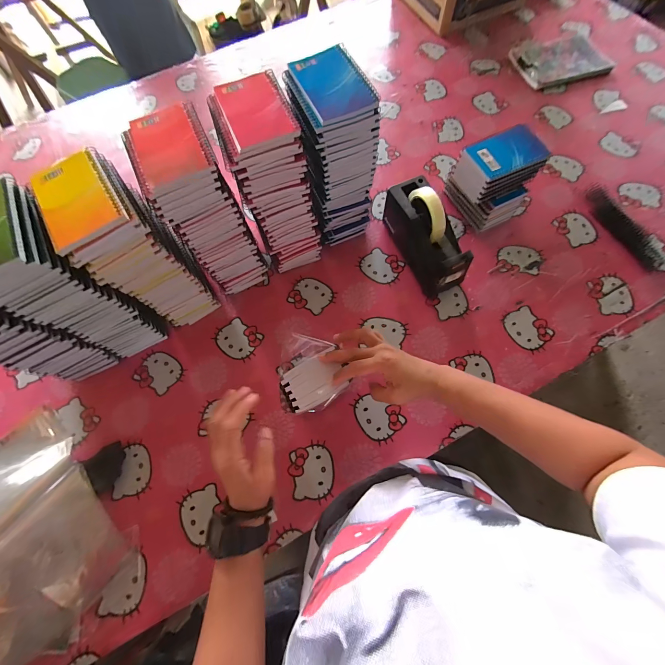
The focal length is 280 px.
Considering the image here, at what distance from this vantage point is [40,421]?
1.675 ft

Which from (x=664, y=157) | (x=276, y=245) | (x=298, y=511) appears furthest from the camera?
(x=664, y=157)

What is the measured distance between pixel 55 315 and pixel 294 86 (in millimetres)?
461

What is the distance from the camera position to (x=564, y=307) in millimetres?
532

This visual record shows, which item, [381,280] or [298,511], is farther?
[381,280]

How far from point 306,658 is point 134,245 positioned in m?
0.444

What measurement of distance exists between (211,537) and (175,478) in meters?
0.207

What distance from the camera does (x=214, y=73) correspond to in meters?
0.802

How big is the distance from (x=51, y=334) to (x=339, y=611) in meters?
0.510

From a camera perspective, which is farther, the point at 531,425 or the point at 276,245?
the point at 276,245

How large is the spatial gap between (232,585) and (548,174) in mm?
911

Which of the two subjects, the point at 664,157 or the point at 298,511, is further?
the point at 664,157

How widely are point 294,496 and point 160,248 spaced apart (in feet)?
1.385

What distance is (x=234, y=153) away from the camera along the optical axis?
357mm

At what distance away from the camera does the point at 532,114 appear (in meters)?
0.697

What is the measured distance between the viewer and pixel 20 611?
16.11 inches

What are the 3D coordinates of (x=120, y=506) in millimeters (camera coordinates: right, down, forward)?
(-340, 280, 457)

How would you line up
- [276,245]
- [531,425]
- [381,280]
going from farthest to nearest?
[381,280] → [276,245] → [531,425]

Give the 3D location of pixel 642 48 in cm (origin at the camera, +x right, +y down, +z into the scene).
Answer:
(81.6, -74.7, 74.9)

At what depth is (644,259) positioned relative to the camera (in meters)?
0.549

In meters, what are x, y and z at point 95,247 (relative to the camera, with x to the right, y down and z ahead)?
(-0.284, -0.102, 0.341)

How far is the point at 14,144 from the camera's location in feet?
2.443

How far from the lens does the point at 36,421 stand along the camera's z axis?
1.679 ft
